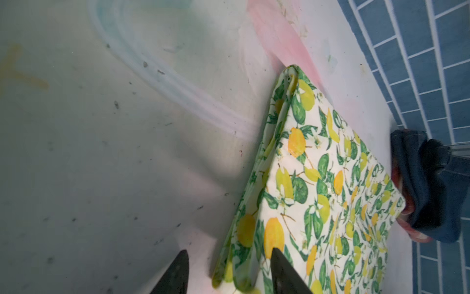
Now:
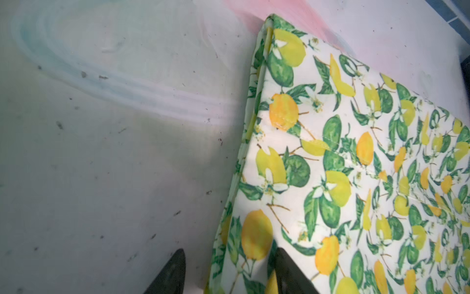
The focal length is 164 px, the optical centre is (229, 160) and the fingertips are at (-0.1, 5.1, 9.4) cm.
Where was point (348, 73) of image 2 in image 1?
[337, 124]
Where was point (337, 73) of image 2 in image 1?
[330, 122]
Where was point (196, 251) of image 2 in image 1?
[209, 244]
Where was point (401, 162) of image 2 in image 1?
[354, 196]
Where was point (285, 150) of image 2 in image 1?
[293, 173]
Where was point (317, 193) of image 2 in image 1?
[312, 210]
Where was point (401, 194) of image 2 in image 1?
[350, 221]
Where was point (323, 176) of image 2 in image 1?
[315, 198]
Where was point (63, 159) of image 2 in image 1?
[114, 138]
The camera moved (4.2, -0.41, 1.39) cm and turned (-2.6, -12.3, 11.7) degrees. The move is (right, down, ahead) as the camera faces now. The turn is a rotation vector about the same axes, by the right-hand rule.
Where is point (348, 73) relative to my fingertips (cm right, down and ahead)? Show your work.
Match in image 1: (337, 124)
Lens distortion: small
With the camera's turn undone = (337, 124) rotated by (2.6, 12.3, -11.7) degrees = (386, 79)
Shift in x = 386 - 348 = 38 px
Pixels from centre = 386 - 229 = 157 px
Depth = (focal length · move right - pixels from centre · move ahead) / shift = (164 · 4.2 - 157 · 1.39) / 38 = (688.8 - 218.23) / 38 = 470.57 / 38 = 12.4 cm
Right of the camera ≈ 9.1 cm
Down from the camera ≈ -6.1 cm
From the fingertips = (right, down, depth) - fingertips = (9.1, -6.1, 12.4) - (-0.1, 5.1, 9.4) = (9.2, -11.2, 3.0) cm
Is that point where the fingertips would close? no
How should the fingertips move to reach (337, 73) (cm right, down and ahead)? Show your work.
Match in image 1: (330, 122)
Lens distortion: small
With the camera's turn undone = (330, 122) rotated by (2.6, 12.3, -11.7) degrees = (375, 79)
Shift in x = 375 - 337 = 38 px
Pixels from centre = 375 - 229 = 146 px
Depth = (focal length · move right - pixels from centre · move ahead) / shift = (164 · 4.2 - 146 · 1.39) / 38 = (688.8 - 202.94) / 38 = 485.86 / 38 = 12.8 cm
Right of the camera ≈ 8.5 cm
Down from the camera ≈ -6.3 cm
From the fingertips = (right, down, depth) - fingertips = (8.5, -6.3, 12.8) - (-0.1, 5.1, 9.4) = (8.6, -11.4, 3.4) cm
Is that point where the fingertips would close? no
